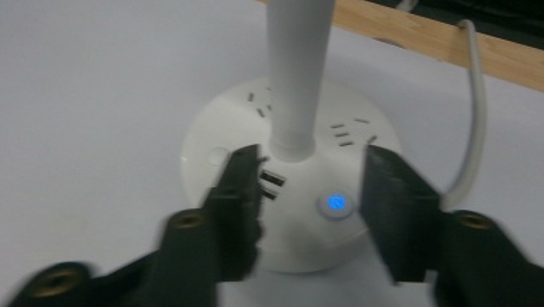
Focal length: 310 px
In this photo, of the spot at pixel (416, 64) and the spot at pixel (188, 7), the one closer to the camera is the spot at pixel (416, 64).
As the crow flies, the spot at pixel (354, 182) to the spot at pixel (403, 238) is 73 millimetres.
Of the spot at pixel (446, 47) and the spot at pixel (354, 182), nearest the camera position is the spot at pixel (354, 182).
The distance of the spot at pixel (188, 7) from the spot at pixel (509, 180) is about 301 millimetres.
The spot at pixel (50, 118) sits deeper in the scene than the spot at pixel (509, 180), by 33 millimetres.
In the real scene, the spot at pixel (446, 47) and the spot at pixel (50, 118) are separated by 344 millimetres, point to point.
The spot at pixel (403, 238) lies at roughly 74 millimetres from the camera.
